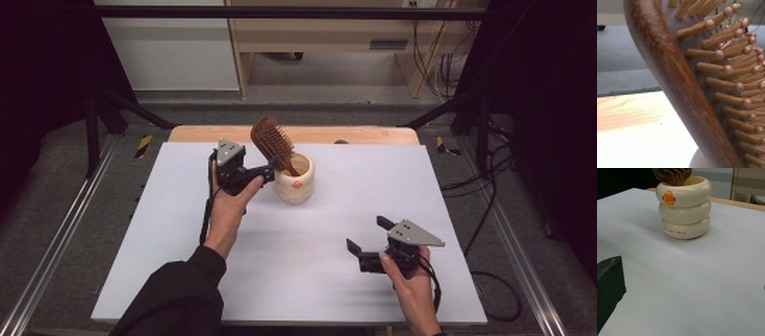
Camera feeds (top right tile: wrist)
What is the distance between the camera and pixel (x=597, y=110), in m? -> 0.387 metres.
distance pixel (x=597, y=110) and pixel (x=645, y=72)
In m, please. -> 1.295 metres.
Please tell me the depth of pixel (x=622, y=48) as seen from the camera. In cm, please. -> 188.5 centimetres.
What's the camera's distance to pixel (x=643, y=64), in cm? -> 175.3 centimetres.
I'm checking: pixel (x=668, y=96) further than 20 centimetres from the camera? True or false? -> False.
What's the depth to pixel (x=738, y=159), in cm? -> 12.0 centimetres.
